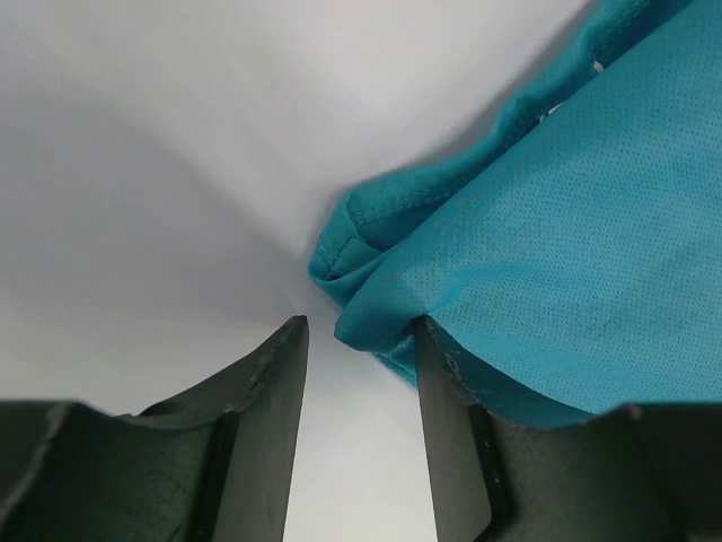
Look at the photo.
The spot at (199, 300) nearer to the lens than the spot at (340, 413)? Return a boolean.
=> true
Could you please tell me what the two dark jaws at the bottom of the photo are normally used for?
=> They are normally used for gripping and holding objects.
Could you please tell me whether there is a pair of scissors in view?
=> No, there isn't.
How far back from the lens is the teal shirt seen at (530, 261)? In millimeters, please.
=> ~140 millimetres
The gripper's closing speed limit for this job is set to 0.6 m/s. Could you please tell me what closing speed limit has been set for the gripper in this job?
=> The gripper's closing speed limit is set to 0.6 m/s.
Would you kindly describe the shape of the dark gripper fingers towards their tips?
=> The fingers taper, becoming narrower towards their tips.
